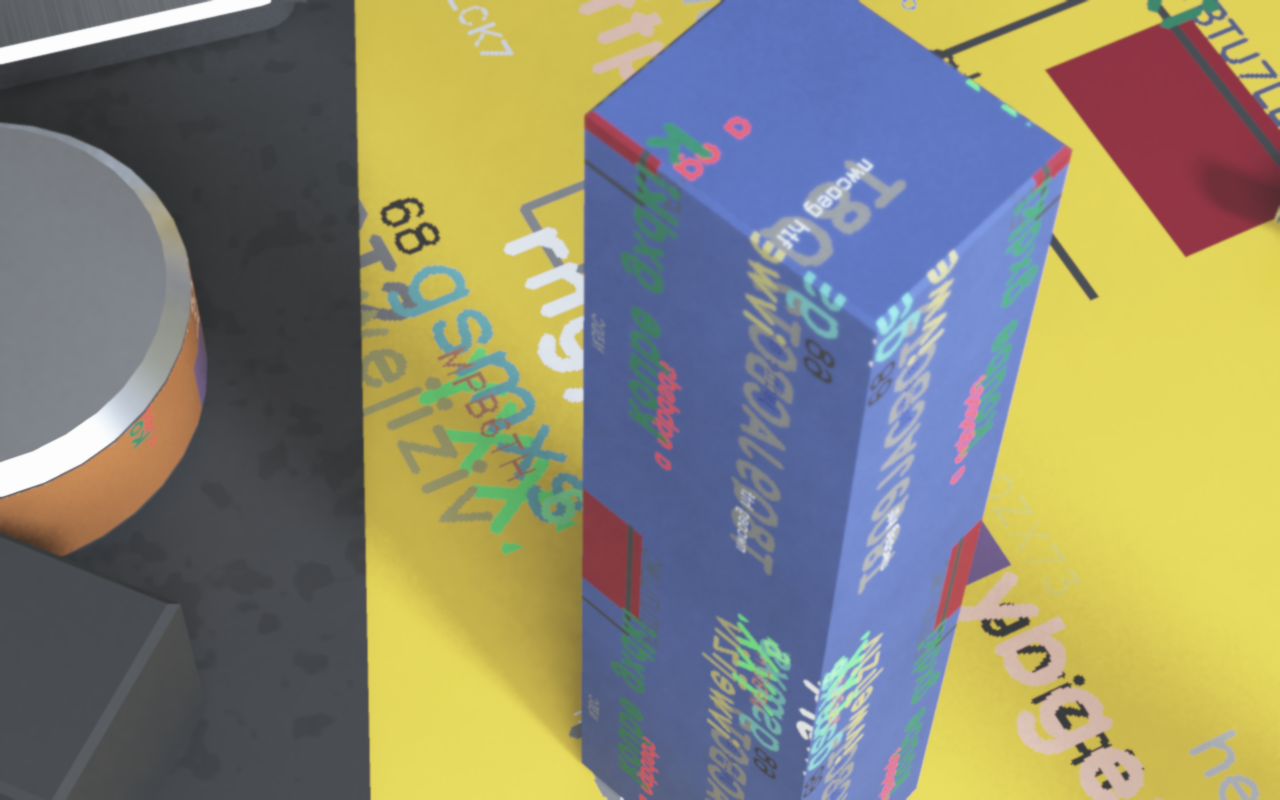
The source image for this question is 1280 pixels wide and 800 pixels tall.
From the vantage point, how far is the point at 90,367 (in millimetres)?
503

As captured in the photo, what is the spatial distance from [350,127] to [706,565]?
201mm

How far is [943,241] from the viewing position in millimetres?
335

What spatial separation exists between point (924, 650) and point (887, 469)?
8.3cm

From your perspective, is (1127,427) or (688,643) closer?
(688,643)

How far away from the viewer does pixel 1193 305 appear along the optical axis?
0.56 m

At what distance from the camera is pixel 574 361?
550mm

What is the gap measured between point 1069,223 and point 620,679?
16.4cm

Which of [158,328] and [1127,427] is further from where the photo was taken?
[1127,427]

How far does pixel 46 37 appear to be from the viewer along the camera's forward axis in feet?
1.88

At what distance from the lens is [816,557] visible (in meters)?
0.38

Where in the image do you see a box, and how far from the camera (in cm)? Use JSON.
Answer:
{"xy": [793, 396], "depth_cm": 35.4}

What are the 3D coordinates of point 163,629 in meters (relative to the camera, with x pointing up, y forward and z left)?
(-0.038, 0.468, 0.080)

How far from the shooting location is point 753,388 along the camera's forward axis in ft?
1.18

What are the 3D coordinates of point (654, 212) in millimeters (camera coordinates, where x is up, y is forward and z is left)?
(23, 349, -2)

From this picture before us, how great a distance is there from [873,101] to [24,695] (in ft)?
0.63

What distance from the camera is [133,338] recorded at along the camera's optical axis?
50.6 centimetres
